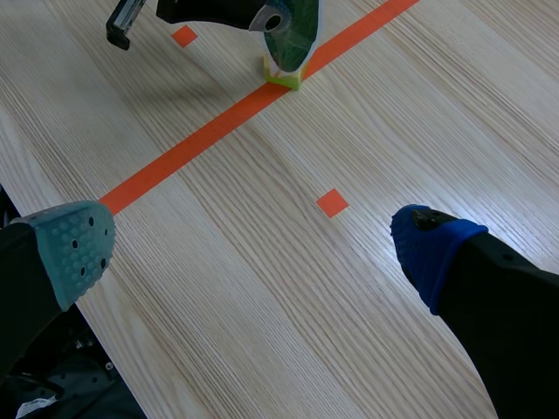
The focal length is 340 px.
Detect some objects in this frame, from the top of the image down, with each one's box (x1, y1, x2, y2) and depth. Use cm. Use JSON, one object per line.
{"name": "orange tape strip", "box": [100, 0, 418, 214], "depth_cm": 29.5}
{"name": "orange tape square", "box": [171, 25, 197, 48], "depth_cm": 33.0}
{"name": "yellow-green block", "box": [264, 56, 307, 90], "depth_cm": 30.2}
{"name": "orange tape square", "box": [317, 189, 349, 218], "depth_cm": 28.6}

